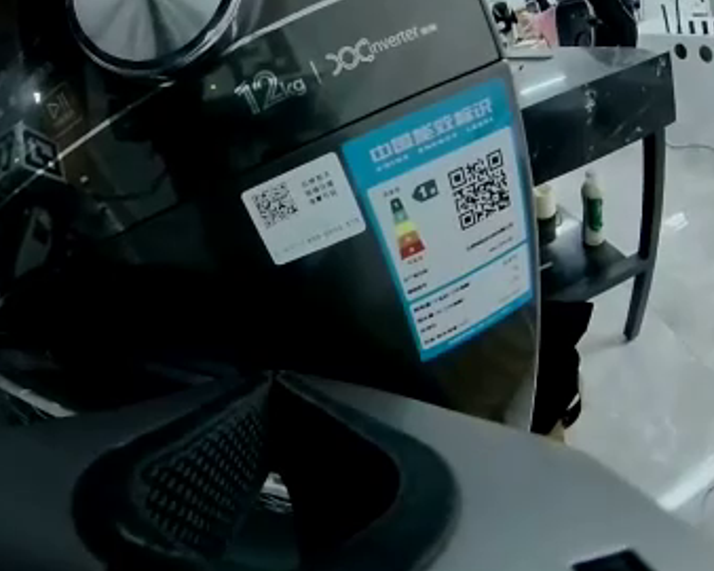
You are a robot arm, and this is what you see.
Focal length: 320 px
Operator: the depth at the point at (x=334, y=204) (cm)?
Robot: 11.6 cm
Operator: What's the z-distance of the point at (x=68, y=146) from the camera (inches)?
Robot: 3.6 in
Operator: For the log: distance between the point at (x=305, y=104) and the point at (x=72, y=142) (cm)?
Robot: 10.3 cm
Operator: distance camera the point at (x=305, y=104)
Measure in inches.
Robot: 3.8 in
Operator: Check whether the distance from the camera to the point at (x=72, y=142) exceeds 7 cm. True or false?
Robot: True
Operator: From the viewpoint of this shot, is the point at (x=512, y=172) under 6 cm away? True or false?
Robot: False
